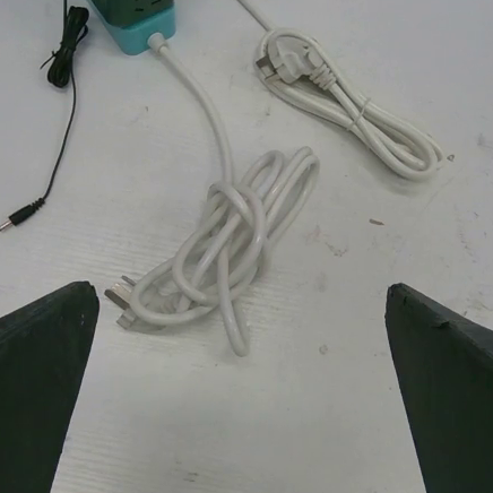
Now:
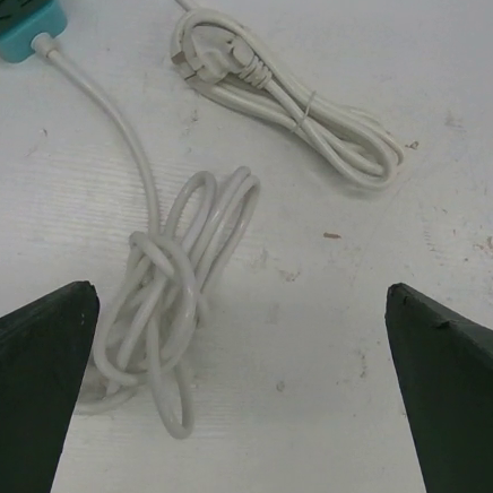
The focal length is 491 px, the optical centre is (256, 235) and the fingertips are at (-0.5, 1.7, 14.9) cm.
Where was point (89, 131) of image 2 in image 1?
[182, 113]
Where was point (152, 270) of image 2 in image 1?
[224, 219]
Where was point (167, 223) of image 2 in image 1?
[240, 185]
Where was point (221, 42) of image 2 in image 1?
[298, 47]
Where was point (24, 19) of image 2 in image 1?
[148, 17]
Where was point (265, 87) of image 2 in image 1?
[329, 89]
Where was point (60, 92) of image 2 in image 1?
[163, 80]
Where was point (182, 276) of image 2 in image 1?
[256, 218]
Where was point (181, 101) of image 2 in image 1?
[258, 98]
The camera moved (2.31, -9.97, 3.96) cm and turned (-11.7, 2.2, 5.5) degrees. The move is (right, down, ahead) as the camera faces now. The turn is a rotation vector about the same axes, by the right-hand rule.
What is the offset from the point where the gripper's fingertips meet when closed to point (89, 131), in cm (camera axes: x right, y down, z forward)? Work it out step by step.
Match in image 1: (182, 113)
Lens distortion: small
Without the rotation = (182, 113) rotated by (11.7, -2.2, -5.5) degrees = (139, 8)
Disparity in y = 8 − 131 = -123 px
Pixels from centre = 8 − 235 = -227 px
Depth = (focal length × move down − pixels from centre × move ahead) ÷ disparity = (491 × (-9.97) − (-227) × 3.96) ÷ (-123) = (-4895.27 − (-898.92)) ÷ (-123) = -3996.35 ÷ (-123) = 32.5 cm
Right of the camera = (x − centre x) × depth ÷ focal length = (89 − 256) × 32.5 ÷ 491 = -11.1 cm
Down from the camera = (y − centre y) × depth ÷ focal length = (131 − 235) × 32.5 ÷ 491 = -6.9 cm
From the fingertips = (right, down, depth) − fingertips = (-11.1, -6.9, 32.5) − (-0.5, 1.7, 14.9) = (-10.6, -8.6, 17.6) cm
Is that point where the fingertips would close? no
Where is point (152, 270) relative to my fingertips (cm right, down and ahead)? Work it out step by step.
Match in image 1: (224, 219)
Lens distortion: small
Without the rotation = (224, 219) rotated by (11.7, -2.2, -5.5) degrees = (197, 121)
Disparity in y = 121 − 270 = -149 px
Pixels from centre = 121 − 235 = -114 px
Depth = (focal length × move down − pixels from centre × move ahead) ÷ disparity = (491 × (-9.97) − (-114) × 3.96) ÷ (-149) = (-4895.27 − (-451.44)) ÷ (-149) = -4443.83 ÷ (-149) = 29.8 cm
Right of the camera = (x − centre x) × depth ÷ focal length = (152 − 256) × 29.8 ÷ 491 = -6.3 cm
Down from the camera = (y − centre y) × depth ÷ focal length = (270 − 235) × 29.8 ÷ 491 = 2.1 cm
From the fingertips = (right, down, depth) − fingertips = (-6.3, 2.1, 29.8) − (-0.5, 1.7, 14.9) = (-5.8, 0.4, 14.9) cm
Is that point where the fingertips would close? no
